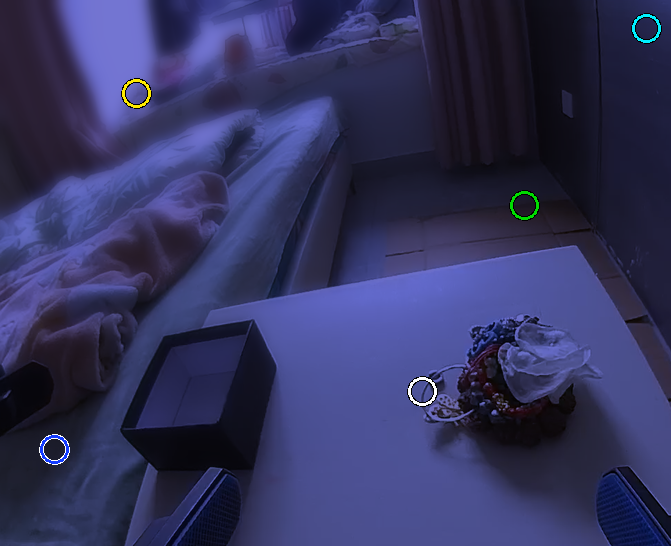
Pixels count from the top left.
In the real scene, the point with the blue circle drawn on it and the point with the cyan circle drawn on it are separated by 119cm, point to point.
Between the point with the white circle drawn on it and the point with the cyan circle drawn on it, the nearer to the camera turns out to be the point with the white circle drawn on it.
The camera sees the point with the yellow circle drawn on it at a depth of 217cm.
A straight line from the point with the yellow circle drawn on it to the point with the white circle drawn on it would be 253cm long.
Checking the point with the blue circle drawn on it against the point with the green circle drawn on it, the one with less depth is the point with the blue circle drawn on it.
